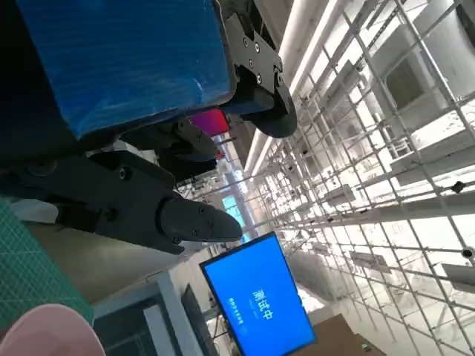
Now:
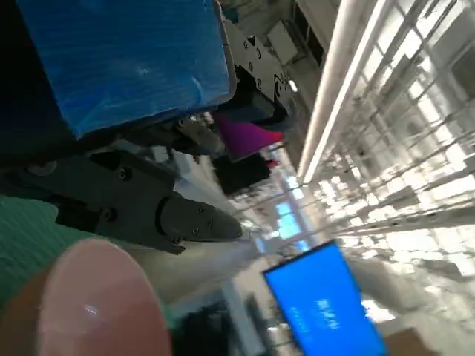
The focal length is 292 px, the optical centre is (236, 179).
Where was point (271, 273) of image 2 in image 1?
[210, 264]
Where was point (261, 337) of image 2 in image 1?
[195, 331]
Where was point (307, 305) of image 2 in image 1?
[245, 296]
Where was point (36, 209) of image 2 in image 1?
out of view
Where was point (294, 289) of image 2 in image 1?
[232, 281]
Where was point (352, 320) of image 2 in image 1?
[286, 309]
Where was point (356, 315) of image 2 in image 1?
[291, 305]
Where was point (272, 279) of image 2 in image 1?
[210, 271]
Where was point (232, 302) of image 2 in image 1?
[168, 296]
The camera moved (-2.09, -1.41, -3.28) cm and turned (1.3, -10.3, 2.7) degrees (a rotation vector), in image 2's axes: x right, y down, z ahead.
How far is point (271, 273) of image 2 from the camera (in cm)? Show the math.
Match in image 1: (210, 264)
Lens distortion: small
Without the rotation = (210, 264) rotated by (-1.3, 10.3, -2.7) degrees = (267, 271)
Shift in x = 267 − 271 = -4 px, too small to triangulate
Depth by eye ≈ 108.7 cm
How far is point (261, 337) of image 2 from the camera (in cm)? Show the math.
Match in image 1: (195, 331)
Lens distortion: small
Without the rotation = (195, 331) rotated by (-1.3, 10.3, -2.7) degrees = (255, 339)
Shift in x = 255 − 261 = -6 px, too small to triangulate
Depth by eye ≈ 104.5 cm
